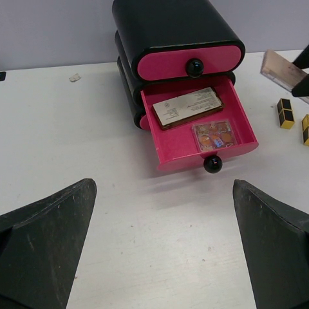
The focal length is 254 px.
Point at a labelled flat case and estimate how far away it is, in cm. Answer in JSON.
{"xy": [187, 106], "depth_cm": 45.3}
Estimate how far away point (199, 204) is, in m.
0.433
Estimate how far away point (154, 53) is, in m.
0.381
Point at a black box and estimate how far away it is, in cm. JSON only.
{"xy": [165, 22], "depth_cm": 41.8}
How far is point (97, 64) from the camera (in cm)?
62.4
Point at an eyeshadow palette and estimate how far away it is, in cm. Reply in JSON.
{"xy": [215, 135], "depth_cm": 44.3}
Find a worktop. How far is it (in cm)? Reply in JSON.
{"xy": [55, 142], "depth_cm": 48.0}
